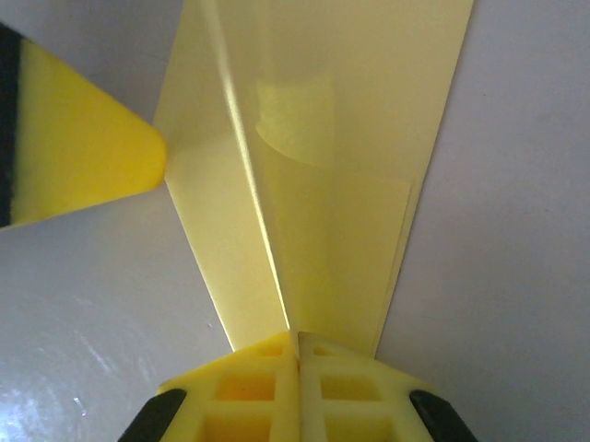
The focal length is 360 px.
Between point (332,216) and point (151,283), which is further from where the shot was taken?

My answer is point (151,283).

Checking: how far is point (340,205) from point (523,80) (centimetres)?

Estimated: 5.3 centimeters.

Which of these two is further from the camera: point (84,122), point (199,318)?

It's point (199,318).

What distance separates point (340,205) from the camera (centimetres)?

Point (340,205) sits about 10.1 centimeters away.

Along the viewing direction, how far away is point (554,351) (centimetres)?

Its depth is about 7.8 centimeters.

How much distance separates the camera from point (523,80) (centimetres)?

8.4 centimeters.

